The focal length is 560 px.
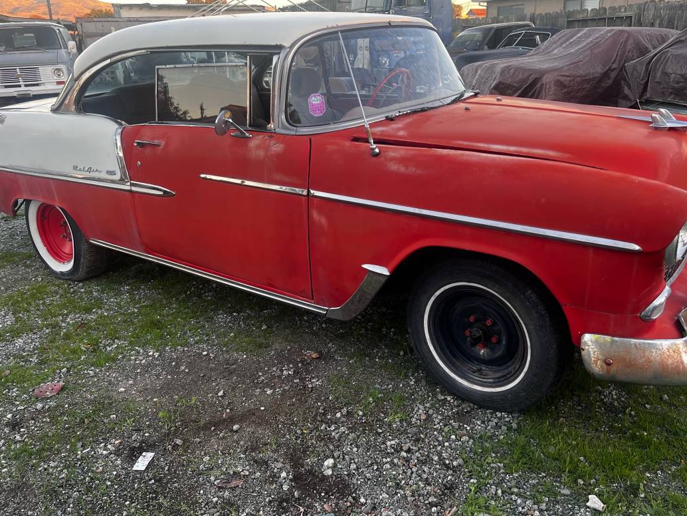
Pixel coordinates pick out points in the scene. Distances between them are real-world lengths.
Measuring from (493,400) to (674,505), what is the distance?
0.81m

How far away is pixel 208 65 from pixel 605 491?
9.51 feet

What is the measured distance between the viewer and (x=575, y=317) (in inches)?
89.6

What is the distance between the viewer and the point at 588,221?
2.11 m

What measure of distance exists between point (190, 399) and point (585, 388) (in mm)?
2028

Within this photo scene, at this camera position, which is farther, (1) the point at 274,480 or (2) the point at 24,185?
(2) the point at 24,185

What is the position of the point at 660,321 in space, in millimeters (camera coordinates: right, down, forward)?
(1290, 258, 2259)

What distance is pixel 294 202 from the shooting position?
2.88m

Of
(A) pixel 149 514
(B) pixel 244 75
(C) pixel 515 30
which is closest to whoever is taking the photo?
(A) pixel 149 514

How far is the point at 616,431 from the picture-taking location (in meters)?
2.54

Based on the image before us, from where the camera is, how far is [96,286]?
4.40 meters

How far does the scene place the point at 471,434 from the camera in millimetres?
2609

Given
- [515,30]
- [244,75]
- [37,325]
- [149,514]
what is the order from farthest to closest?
1. [515,30]
2. [37,325]
3. [244,75]
4. [149,514]

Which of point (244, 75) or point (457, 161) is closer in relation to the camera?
point (457, 161)

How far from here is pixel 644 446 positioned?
8.04ft

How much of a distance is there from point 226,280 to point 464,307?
1469mm

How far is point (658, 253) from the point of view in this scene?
2071 mm

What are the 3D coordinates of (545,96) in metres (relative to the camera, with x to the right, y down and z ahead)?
(2.78, -2.22, 7.62)

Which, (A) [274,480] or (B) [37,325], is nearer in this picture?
(A) [274,480]

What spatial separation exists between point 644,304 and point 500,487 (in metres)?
0.93

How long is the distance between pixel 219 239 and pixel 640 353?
7.36ft

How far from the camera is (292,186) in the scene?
112 inches

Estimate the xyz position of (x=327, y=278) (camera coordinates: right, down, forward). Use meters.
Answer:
(-0.08, 0.10, 2.92)
